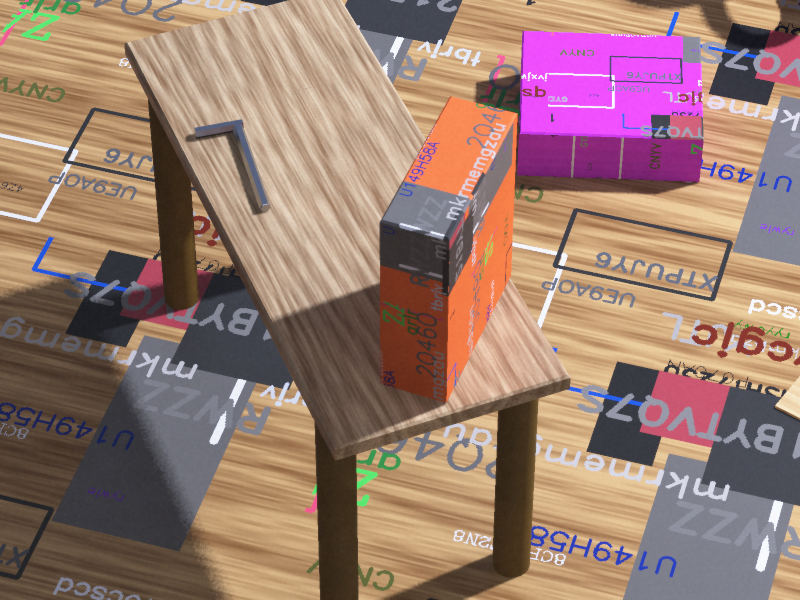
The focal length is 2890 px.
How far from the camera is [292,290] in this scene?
3.508ft

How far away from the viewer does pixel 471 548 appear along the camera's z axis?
115.1cm

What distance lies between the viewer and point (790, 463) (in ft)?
3.88

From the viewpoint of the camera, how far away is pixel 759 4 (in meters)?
1.38

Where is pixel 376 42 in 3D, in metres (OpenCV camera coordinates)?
(-0.011, -0.121, 1.364)

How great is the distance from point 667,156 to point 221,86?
0.24 meters

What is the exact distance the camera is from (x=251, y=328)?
1234mm

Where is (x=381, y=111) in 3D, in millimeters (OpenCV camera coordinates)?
(-7, -74, 1138)

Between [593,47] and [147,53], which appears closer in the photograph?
[147,53]

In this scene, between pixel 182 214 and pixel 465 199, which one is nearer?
pixel 465 199

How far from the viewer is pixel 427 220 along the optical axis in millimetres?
977

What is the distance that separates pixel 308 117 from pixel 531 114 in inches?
7.11

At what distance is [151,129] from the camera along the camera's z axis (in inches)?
46.14

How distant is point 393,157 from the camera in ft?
3.67

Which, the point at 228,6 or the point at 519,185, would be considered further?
the point at 228,6

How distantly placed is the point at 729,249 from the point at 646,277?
0.04 meters

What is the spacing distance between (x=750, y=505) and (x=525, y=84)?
0.791 ft
